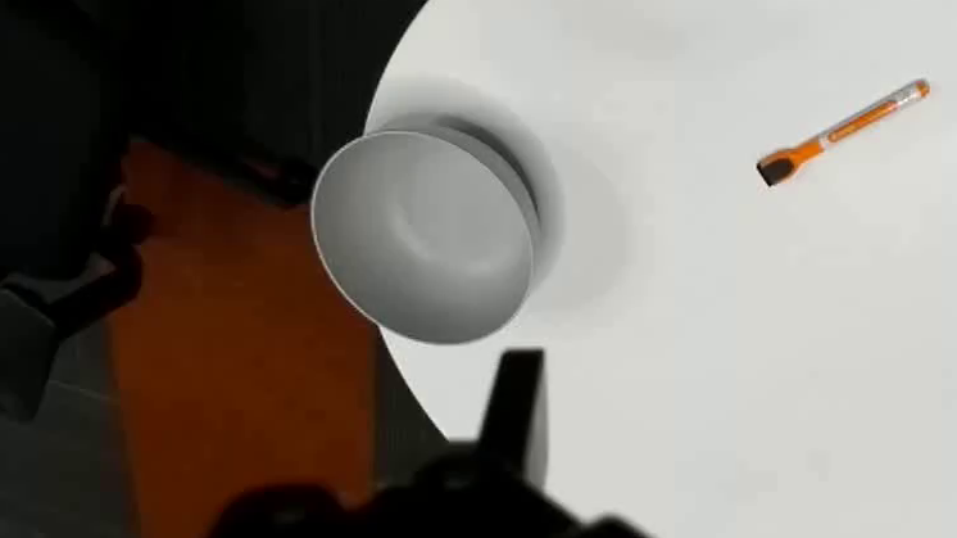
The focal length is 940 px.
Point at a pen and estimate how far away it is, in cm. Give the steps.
Location: (846, 134)
Opposite edges: (761, 175), (929, 90)
Apparent size = sqrt((929 - 761)^2 + (175 - 90)^2) = 188 px
Real size: about 12.0 cm
Depth = focal length * real size / apparent size = 940 * 12.0 / 188 = 60.0 cm
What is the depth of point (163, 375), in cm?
166.9
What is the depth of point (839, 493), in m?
0.77
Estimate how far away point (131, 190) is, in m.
1.49
